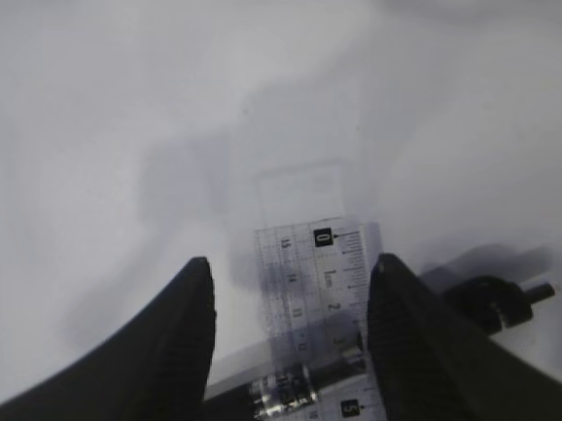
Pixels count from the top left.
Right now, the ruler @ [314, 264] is 27 mm from the gripper tips.
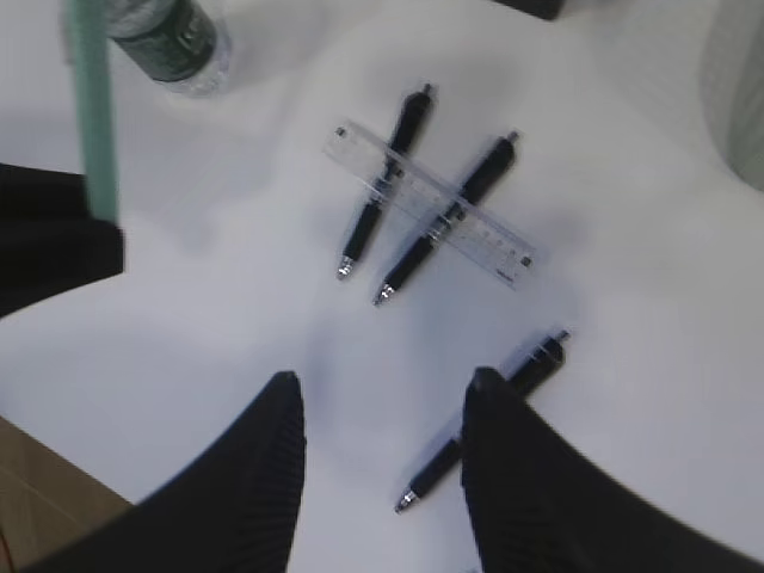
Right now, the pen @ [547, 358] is 250 mm from the gripper tips.
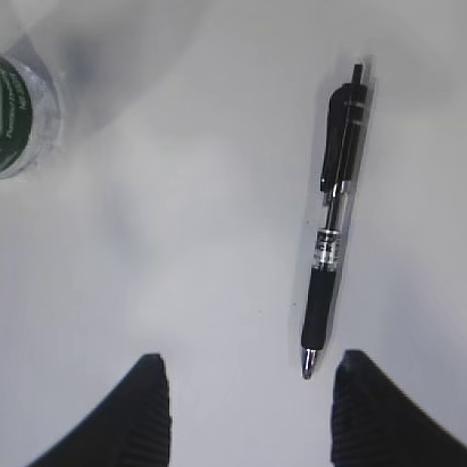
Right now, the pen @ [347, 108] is 161 mm from the gripper tips.
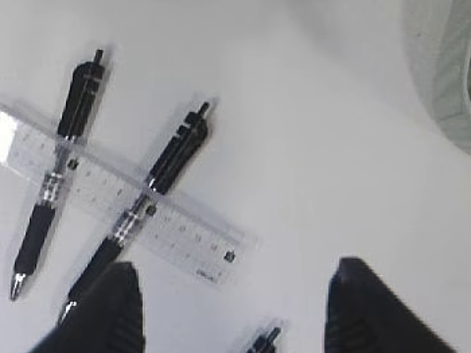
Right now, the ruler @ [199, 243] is 240 mm from the gripper tips.
